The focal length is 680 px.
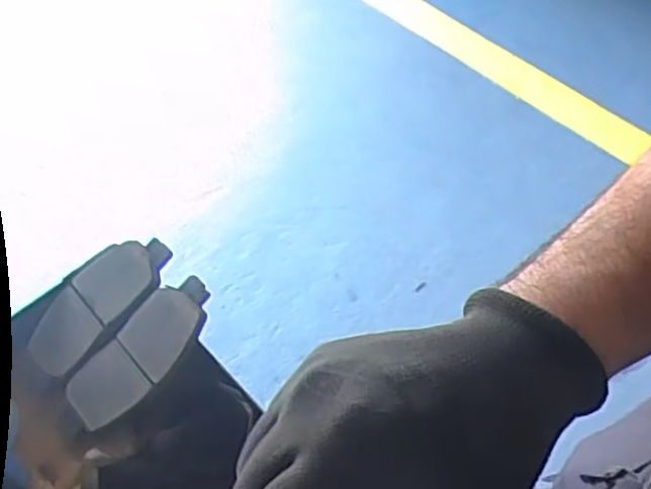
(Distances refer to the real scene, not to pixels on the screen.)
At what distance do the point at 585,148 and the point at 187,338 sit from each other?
150.8 cm

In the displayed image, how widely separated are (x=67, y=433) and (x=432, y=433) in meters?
0.380

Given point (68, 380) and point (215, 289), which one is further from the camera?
point (215, 289)

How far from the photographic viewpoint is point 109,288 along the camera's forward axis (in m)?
0.530

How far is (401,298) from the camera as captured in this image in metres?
1.499

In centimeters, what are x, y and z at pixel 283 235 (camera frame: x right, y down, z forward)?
(-9.5, -2.0, 155.2)

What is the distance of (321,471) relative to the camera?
215 millimetres

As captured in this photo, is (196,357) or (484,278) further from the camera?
(484,278)

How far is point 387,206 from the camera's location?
1.675 meters

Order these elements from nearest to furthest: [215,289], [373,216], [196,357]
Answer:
[196,357], [215,289], [373,216]

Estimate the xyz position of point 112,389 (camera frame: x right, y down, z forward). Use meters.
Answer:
(-0.158, 0.107, 0.506)

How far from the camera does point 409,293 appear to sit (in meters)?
1.499

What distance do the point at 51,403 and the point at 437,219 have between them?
1303 mm

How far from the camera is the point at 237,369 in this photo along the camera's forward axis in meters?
1.371

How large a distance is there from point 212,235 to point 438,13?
80.2cm

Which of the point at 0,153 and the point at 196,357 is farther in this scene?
the point at 0,153

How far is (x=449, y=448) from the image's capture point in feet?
0.753

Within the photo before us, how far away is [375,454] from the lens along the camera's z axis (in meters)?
0.219

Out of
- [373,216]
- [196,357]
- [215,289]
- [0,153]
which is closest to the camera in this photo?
[196,357]

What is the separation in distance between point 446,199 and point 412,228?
0.469 feet

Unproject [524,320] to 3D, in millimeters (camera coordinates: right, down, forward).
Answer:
(74, 29, 256)

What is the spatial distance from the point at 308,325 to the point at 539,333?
1201mm

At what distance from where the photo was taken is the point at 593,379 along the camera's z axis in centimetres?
25.4
